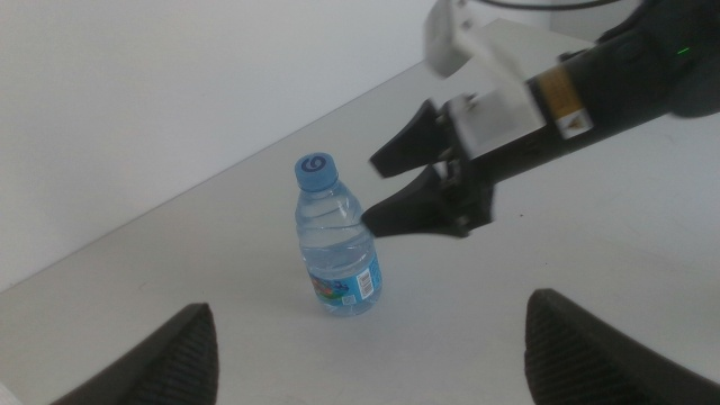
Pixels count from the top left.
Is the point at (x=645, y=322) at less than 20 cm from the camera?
No.
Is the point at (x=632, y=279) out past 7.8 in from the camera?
Yes.
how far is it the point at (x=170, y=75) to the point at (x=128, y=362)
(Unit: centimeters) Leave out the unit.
56.0
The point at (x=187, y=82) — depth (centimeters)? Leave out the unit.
60.6
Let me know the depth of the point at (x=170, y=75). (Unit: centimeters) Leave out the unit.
59.1
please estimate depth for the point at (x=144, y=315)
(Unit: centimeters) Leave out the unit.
52.5
